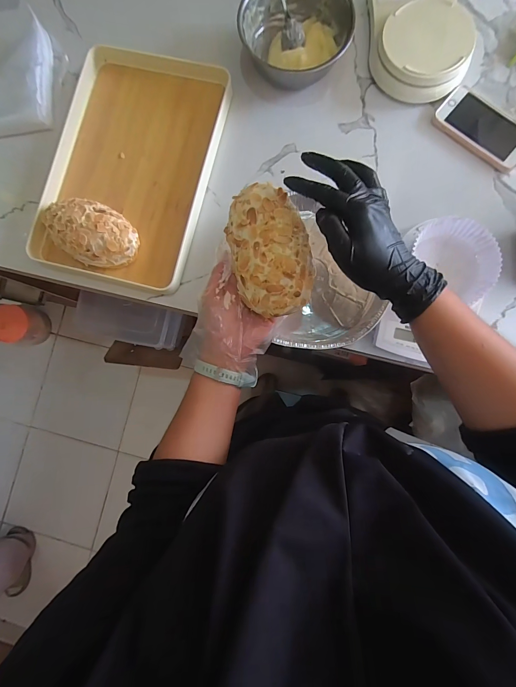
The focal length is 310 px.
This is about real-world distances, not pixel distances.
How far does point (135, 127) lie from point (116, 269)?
228 mm

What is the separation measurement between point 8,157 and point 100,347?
0.945 metres

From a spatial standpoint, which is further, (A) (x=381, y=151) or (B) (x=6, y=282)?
(B) (x=6, y=282)

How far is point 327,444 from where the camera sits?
0.203 m

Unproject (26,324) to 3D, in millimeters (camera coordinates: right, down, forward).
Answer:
(-927, -78, 1228)

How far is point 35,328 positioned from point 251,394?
93.6 centimetres

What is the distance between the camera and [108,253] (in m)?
0.429

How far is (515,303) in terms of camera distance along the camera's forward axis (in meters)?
0.427

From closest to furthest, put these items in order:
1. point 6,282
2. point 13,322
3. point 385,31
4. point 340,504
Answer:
point 340,504 → point 385,31 → point 6,282 → point 13,322

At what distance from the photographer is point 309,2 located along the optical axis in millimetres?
452

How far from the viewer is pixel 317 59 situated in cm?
44.6

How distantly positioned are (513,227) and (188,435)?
523 mm

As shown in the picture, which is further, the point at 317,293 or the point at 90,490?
the point at 90,490

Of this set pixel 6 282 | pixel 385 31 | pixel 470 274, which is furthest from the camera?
pixel 6 282

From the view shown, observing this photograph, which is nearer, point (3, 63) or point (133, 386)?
point (3, 63)

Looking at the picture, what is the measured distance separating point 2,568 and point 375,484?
5.019 ft

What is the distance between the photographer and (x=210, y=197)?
469 millimetres

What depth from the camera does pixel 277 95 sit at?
0.470 metres

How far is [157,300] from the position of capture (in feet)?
1.514

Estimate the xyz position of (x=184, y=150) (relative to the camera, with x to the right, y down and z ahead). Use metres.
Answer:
(-0.114, -0.300, 0.477)

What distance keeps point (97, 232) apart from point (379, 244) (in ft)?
1.201

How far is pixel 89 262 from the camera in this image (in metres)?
0.440

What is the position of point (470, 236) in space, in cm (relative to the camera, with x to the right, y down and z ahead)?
(26.3, -13.3, 38.0)
